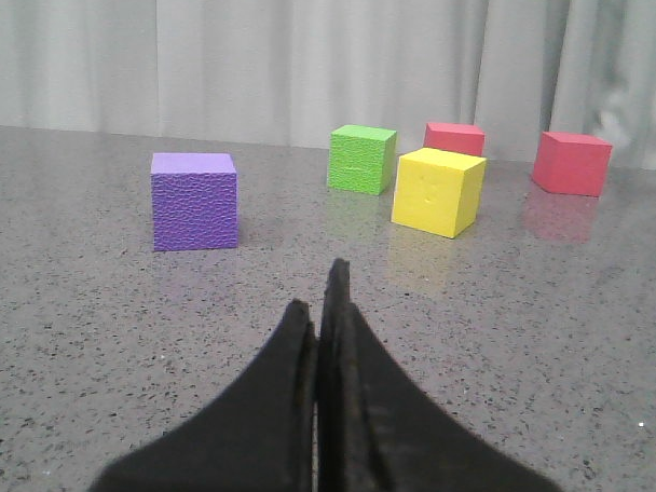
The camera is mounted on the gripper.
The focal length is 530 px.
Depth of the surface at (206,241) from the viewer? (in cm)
39.9 centimeters
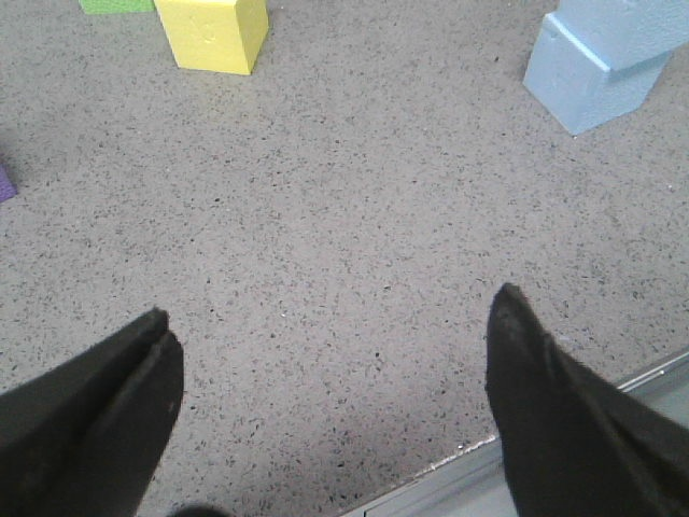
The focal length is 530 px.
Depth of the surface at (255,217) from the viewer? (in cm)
34.7 centimeters
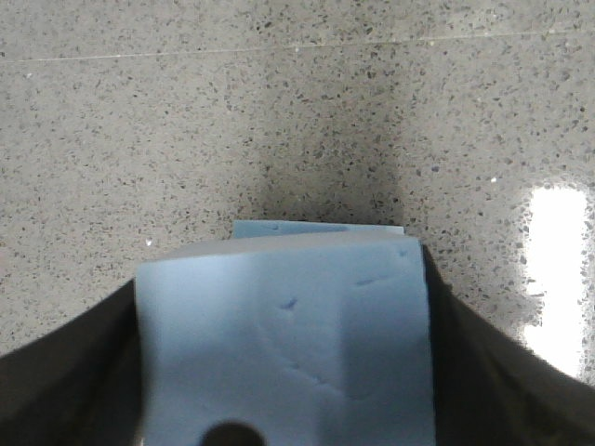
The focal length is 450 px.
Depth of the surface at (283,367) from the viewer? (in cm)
9.0 centimeters
